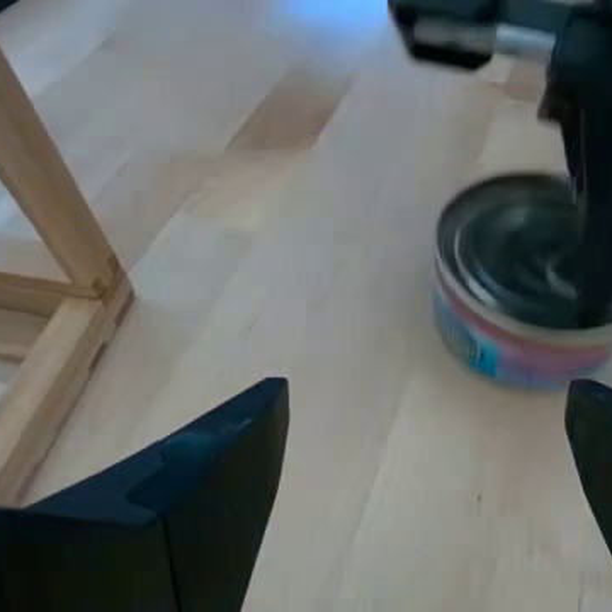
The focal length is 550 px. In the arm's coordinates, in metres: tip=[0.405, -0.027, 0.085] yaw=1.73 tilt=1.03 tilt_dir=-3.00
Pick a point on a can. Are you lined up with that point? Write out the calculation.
Can: at (509, 221)
Going straight down, the gripper lands at: (390, 545)
Offset right in the image: about 0.046 m
Offset up in the image: about 0.105 m
Image right, in the arm's axes = (cos(yaw), sin(yaw)) = (cos(1.73), sin(1.73)) = (-0.159, 0.987)
Image up, in the arm's axes = (-sin(yaw), cos(yaw)) = (-0.987, -0.159)
Move = offset right * image right + offset up * image up = 0.046 * (-0.159, 0.987) + 0.105 * (-0.987, -0.159) = (-0.111, 0.029) m
New position = tip + move = (0.405, -0.027) + (-0.111, 0.029) = (0.294, 0.002) m
Length of the move = sqrt((-0.111)^2 + 0.029^2) = 0.115 m
Lined up (within 0.02 m)? 0.115 >= 0.02, so no
